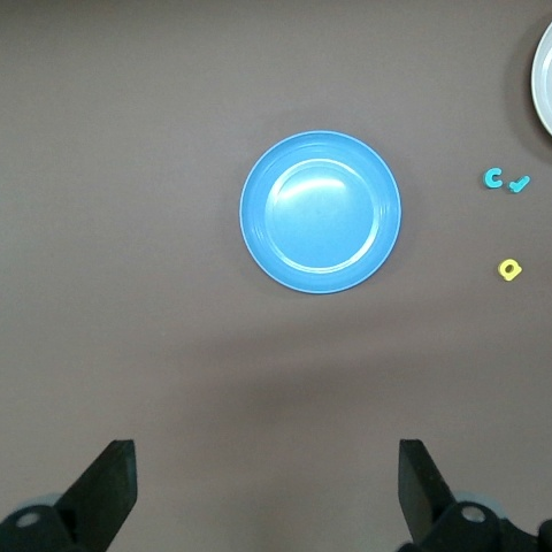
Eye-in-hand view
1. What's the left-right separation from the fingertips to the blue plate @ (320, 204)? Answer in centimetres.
Right by 3.9 cm
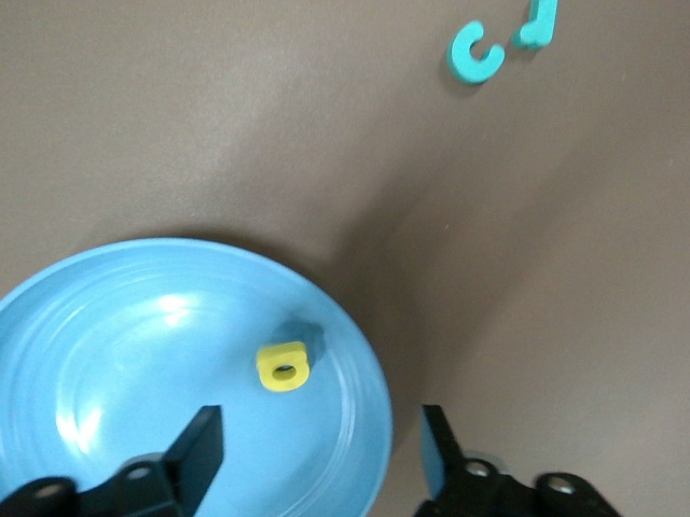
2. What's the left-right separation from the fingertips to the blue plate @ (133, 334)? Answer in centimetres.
Left by 9.4 cm
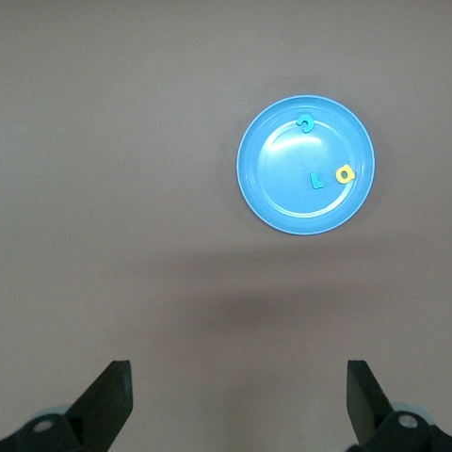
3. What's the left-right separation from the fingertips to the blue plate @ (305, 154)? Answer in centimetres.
Right by 7.1 cm
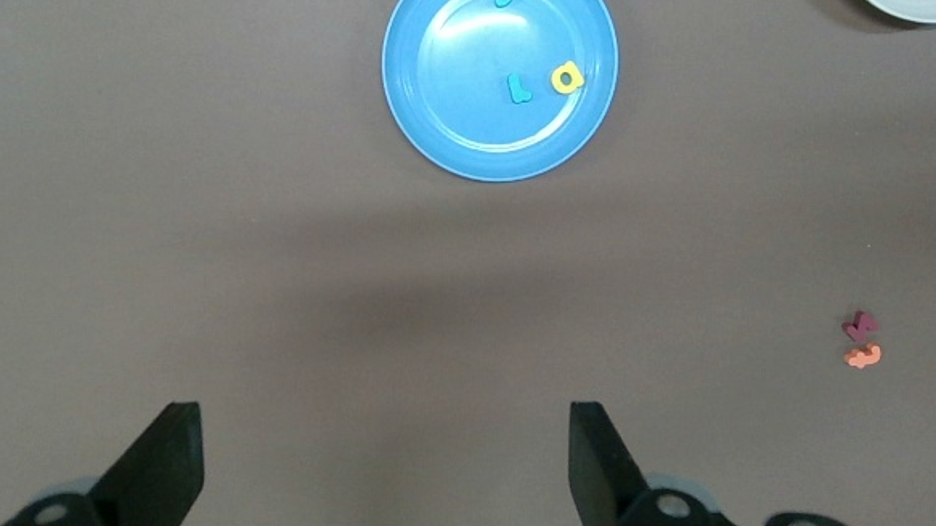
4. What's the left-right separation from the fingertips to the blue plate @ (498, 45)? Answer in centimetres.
Right by 7.1 cm
